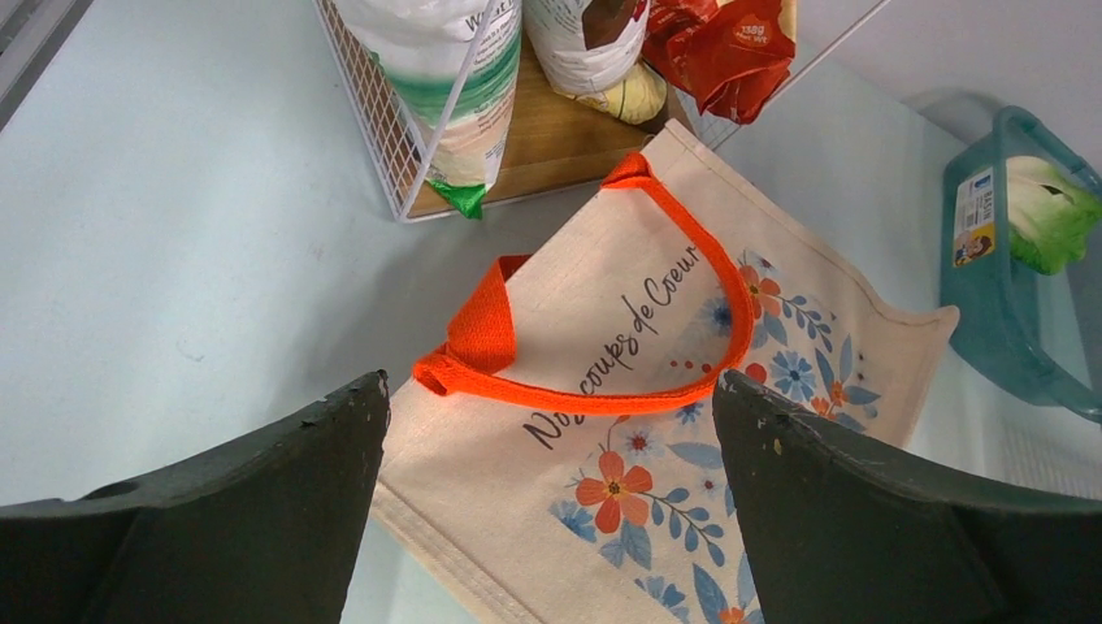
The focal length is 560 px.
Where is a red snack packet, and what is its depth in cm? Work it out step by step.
Position in the image: (717, 48)
Edge pixels: (647, 61), (790, 61)
Size in pixels = 790 − 647 = 143 px
Physical size ≈ 10.5 cm
Distance = focal length × physical size / size in pixels = 560 × 10.5 / 143 = 41.1 cm
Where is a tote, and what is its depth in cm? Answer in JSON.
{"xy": [556, 501], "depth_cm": 29.1}
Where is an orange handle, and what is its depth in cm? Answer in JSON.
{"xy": [456, 369], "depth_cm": 29.1}
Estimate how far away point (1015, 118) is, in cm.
68.1
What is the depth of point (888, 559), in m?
0.071
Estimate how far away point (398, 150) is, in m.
0.365
